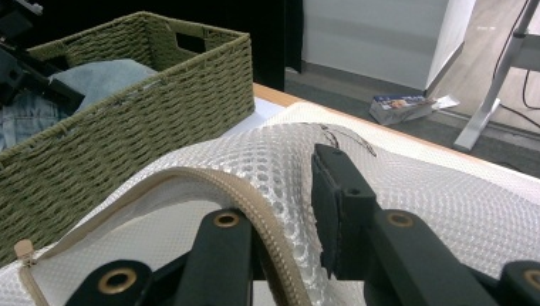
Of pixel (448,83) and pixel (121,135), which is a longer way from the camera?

Pixel (448,83) sits farther back.

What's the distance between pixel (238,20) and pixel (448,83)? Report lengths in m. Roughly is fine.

About 1.20 m apart.

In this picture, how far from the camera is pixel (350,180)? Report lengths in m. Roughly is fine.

That's 0.08 m.

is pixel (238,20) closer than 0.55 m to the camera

nope

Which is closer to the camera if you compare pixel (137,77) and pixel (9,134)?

The nearer one is pixel (9,134).

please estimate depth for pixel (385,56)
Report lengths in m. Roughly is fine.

Close to 1.51 m.

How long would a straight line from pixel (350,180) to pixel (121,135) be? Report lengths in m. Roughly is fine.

Roughly 0.29 m.

